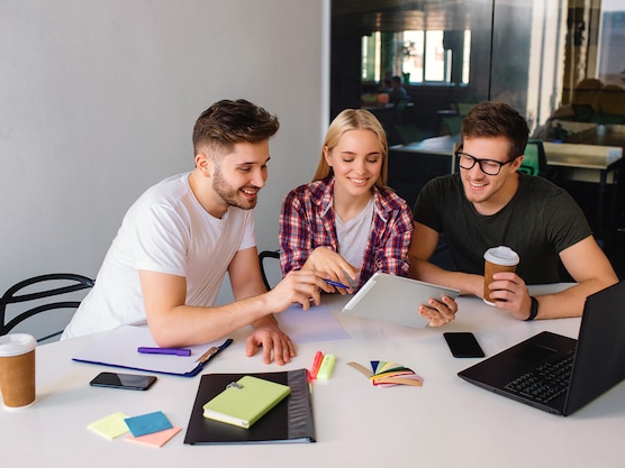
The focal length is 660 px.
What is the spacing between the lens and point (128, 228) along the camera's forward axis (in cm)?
202

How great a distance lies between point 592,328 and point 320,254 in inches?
29.0

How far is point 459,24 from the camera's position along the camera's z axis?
12.7ft

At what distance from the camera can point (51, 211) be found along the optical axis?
2.94 meters

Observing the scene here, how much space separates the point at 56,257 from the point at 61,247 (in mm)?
49

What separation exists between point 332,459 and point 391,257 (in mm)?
1034

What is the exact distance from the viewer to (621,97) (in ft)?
11.4

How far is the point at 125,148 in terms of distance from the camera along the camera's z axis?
321 centimetres

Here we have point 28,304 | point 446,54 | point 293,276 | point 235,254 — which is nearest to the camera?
point 293,276

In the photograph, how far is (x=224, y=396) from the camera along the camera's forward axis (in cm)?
146

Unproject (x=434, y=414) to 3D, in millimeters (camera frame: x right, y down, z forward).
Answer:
(265, 393, 1437)

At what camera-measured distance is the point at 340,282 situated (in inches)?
70.3

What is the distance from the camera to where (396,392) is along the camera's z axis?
5.06 feet

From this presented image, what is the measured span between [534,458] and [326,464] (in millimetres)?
401

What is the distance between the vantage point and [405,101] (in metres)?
4.17

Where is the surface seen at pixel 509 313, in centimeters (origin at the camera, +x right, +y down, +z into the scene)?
(61, 25, 206)

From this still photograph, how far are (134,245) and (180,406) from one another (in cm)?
57

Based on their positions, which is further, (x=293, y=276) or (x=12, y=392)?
(x=293, y=276)

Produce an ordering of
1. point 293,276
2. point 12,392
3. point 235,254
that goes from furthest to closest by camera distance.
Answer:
point 235,254, point 293,276, point 12,392

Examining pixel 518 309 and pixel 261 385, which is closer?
pixel 261 385

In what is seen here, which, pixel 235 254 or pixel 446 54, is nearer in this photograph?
pixel 235 254

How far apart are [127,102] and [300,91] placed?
1.30 meters

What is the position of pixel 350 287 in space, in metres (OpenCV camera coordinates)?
(0.10, 0.15, 1.79)
